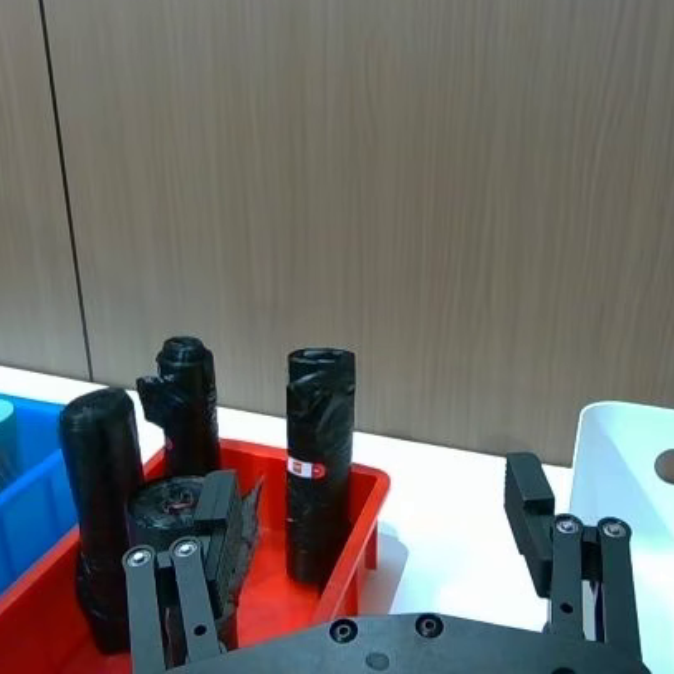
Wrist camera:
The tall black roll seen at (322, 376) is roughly 1.6 in across.
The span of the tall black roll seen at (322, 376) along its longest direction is 6.4 in.
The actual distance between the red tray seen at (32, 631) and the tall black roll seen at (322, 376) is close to 8.6 in.
